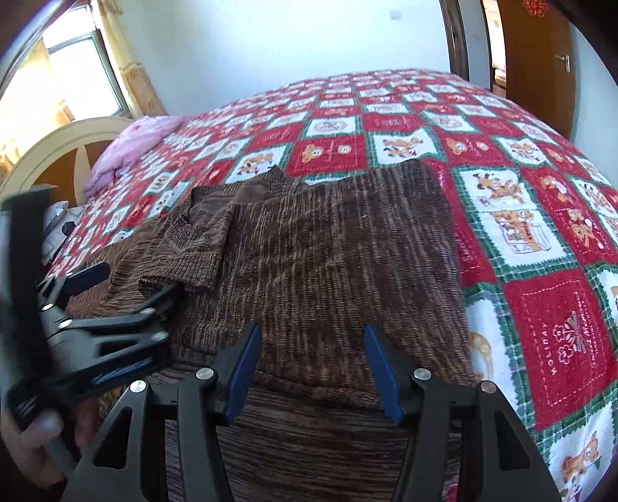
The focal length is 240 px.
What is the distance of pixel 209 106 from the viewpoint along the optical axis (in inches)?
66.26

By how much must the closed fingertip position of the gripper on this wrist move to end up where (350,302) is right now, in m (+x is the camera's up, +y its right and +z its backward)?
(0.015, 0.020, -0.002)

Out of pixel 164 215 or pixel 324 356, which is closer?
pixel 324 356

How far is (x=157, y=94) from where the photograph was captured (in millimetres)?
1255

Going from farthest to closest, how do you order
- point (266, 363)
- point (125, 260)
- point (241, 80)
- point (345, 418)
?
point (241, 80), point (125, 260), point (266, 363), point (345, 418)

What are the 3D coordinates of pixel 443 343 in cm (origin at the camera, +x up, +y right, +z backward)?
(-4.0, 6.6, -10.1)

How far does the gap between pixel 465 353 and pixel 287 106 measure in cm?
65.7

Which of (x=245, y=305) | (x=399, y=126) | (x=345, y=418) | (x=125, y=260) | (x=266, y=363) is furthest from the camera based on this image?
(x=399, y=126)

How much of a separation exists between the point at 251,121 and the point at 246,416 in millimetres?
622

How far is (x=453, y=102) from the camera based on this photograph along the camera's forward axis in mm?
348

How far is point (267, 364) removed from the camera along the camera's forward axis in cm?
12.1

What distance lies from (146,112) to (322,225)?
1.96 metres

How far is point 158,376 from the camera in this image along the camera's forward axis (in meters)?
0.13

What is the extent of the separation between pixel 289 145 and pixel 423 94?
0.39 metres

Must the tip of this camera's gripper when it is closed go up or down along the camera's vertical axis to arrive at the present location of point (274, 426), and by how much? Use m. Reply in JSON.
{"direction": "down", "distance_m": 0.048}

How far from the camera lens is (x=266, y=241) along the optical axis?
0.568ft

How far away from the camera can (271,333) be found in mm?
132

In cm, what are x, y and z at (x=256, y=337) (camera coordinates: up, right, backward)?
(-3.4, -2.6, -10.3)

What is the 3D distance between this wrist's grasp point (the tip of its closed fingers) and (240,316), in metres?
0.05

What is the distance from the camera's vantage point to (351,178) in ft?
0.60

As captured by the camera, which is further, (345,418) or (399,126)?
(399,126)

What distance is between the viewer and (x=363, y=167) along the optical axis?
0.24 metres

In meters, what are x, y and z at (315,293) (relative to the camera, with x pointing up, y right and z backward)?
(-0.017, 0.002, -0.140)

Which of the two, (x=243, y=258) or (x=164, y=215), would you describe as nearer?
(x=243, y=258)

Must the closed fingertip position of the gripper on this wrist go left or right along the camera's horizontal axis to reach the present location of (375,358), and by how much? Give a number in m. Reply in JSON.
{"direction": "right", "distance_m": 0.026}

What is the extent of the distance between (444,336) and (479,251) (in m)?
0.08

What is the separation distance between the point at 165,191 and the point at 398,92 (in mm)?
574
